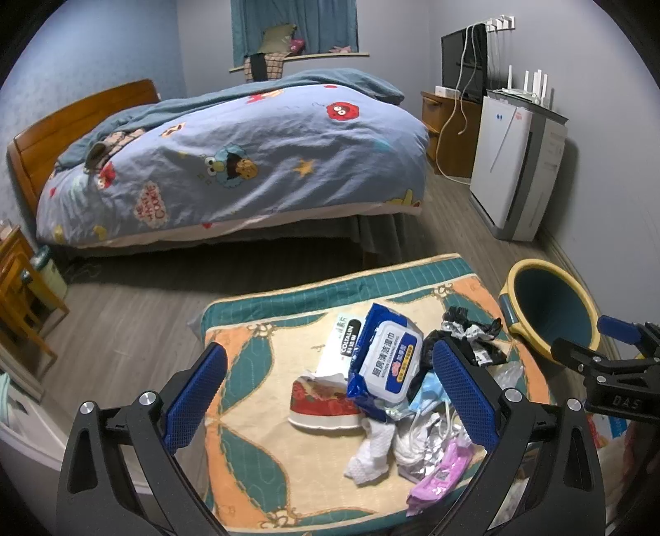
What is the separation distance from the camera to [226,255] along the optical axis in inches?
35.51

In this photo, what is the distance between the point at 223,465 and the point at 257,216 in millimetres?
540

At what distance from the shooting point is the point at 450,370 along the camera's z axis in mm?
91

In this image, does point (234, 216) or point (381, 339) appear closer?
point (381, 339)

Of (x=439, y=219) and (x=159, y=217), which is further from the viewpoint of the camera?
(x=439, y=219)

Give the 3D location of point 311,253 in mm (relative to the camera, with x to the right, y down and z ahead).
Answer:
(-65, -65, 880)

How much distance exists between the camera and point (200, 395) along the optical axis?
0.079 metres

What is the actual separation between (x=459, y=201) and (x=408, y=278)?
929 mm

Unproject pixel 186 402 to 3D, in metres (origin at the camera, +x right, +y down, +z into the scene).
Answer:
(-0.050, 0.045, 0.069)

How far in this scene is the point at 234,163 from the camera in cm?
56.5

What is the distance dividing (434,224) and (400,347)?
32.66 inches

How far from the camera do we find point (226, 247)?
3.074ft

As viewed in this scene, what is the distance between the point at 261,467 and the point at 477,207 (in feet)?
4.161

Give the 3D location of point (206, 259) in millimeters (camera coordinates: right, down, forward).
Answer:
(-477, -49, 892)

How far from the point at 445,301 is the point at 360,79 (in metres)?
0.678

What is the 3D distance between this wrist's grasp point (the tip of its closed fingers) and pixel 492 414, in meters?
0.089

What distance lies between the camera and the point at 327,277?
79.5 cm

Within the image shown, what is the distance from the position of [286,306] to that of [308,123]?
0.413m

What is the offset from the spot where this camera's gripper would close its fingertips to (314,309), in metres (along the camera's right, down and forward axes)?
(-0.026, 0.026, 0.291)

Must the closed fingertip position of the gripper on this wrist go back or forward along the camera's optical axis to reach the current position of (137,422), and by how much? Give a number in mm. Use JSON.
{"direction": "back", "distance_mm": 81}

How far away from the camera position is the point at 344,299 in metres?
0.434

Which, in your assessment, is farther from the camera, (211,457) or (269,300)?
(269,300)

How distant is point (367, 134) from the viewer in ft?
1.578

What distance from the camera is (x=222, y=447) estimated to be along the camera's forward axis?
0.835 feet

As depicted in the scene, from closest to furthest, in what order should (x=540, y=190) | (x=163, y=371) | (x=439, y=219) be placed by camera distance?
(x=163, y=371)
(x=540, y=190)
(x=439, y=219)

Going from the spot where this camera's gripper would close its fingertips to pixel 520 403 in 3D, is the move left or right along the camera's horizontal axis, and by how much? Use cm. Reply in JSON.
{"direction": "right", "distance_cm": 6.2}

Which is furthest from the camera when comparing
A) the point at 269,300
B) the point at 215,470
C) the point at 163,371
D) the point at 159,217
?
the point at 159,217
